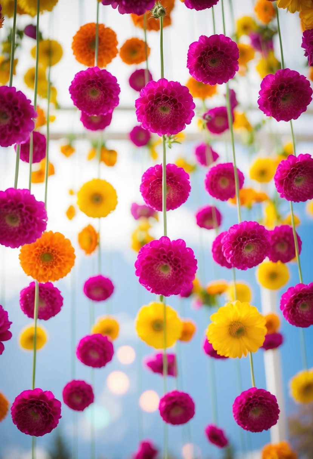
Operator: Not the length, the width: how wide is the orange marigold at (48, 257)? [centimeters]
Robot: 7 centimeters
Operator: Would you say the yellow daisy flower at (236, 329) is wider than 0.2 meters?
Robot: No
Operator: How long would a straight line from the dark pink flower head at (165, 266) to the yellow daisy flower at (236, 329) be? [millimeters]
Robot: I get 133 millimeters.
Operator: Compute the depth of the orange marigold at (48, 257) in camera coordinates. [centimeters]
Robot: Around 63 centimeters.
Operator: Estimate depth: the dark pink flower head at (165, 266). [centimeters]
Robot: Depth: 56 centimeters.
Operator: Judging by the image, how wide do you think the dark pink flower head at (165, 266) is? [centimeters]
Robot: Just about 7 centimeters.
